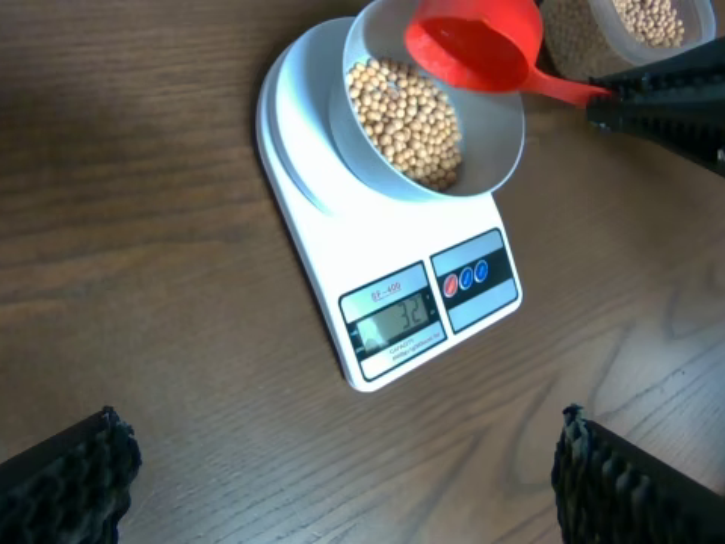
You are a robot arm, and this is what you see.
left/right + up/down from the tool axis to the scoop at (472, 38)
Give it in cm. Digits only. Use signs: + is right and up. (5.7, 7.0)
quick one: wrist camera frame, up or down for the fingers to point at the bowl at (488, 112) up
What's the depth of the scoop at (472, 38) in this frame (cm)? Digits only. 22.5
how far the display from gripper fingers
Give it in cm. Digits only. 21.6
The button at (482, 269), the scale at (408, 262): which is nearer to the fingertips? scale
What's the range from the camera to the bowl at (488, 112) (cm)? Digits only. 30.7
How far do I need to slide sideways to line up with the bowl at (488, 112) (cm)? Digits only. Count right as positive. 8.7
